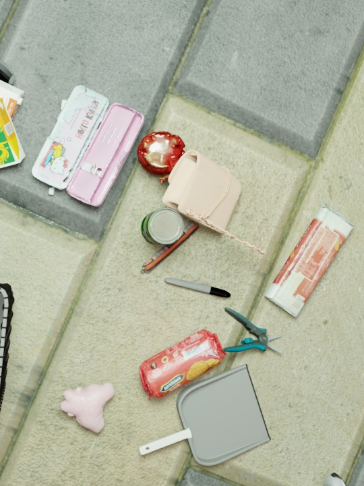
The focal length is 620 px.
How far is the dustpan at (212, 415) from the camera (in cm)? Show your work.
Opposite edges: (139, 449), (259, 403)
Real size across the line of sight ~ 25.3 cm
Size in pixels = sqrt((259 - 139)**2 + (449 - 403)**2) = 129 px
Distance = focal length * real size / size in pixels = 620 * 25.3 / 129 = 121.6 cm
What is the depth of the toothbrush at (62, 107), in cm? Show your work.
Opposite edges: (63, 99), (49, 195)
Real size across the line of sight ~ 18.7 cm
Size in pixels = sqrt((63 - 49)**2 + (195 - 99)**2) = 97 px
Distance = focal length * real size / size in pixels = 620 * 18.7 / 97 = 119.5 cm
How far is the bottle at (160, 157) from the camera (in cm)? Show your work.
Opposite edges: (175, 134), (150, 173)
Real size across the line of sight ~ 8.8 cm
Size in pixels = sqrt((175 - 150)**2 + (173 - 134)**2) = 46 px
Distance = focal length * real size / size in pixels = 620 * 8.8 / 46 = 118.6 cm
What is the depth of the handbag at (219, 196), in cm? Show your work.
Opposite edges: (163, 195), (266, 252)
Real size across the line of sight ~ 21.7 cm
Size in pixels = sqrt((266 - 163)**2 + (252 - 195)**2) = 118 px
Distance = focal length * real size / size in pixels = 620 * 21.7 / 118 = 114.0 cm
